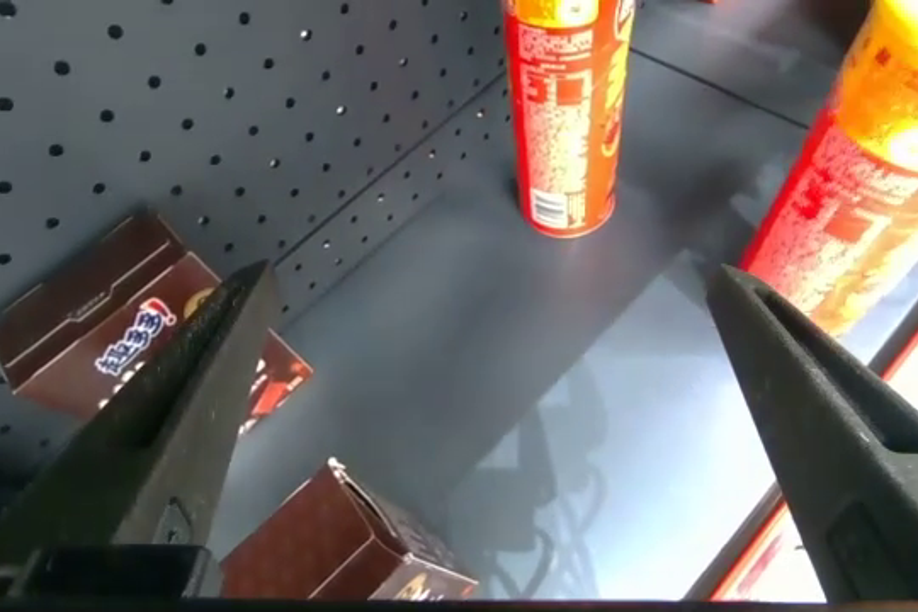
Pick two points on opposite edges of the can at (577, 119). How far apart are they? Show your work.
True span ≈ 5.9 cm
Edge pixels: (514, 119), (621, 119)
Span in the image = 621 - 514 = 107 px
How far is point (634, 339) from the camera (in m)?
0.34
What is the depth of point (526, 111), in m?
0.30
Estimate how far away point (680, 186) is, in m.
0.39
